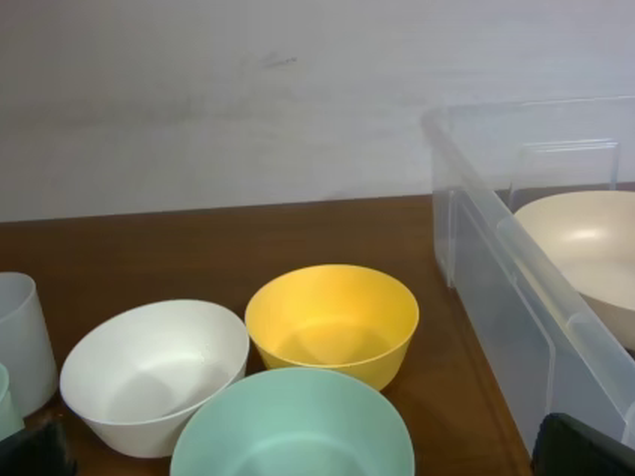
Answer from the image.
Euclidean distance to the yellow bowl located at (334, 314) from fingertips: 303 millimetres
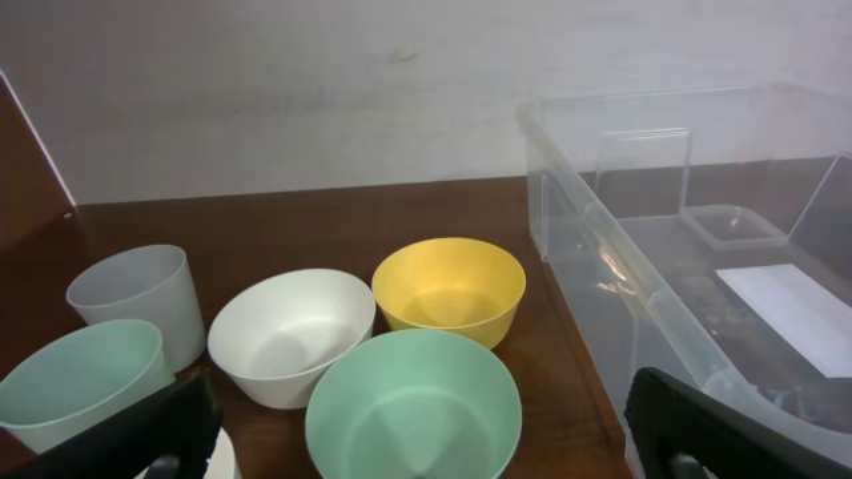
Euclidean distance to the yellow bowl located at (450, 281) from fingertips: 303 millimetres
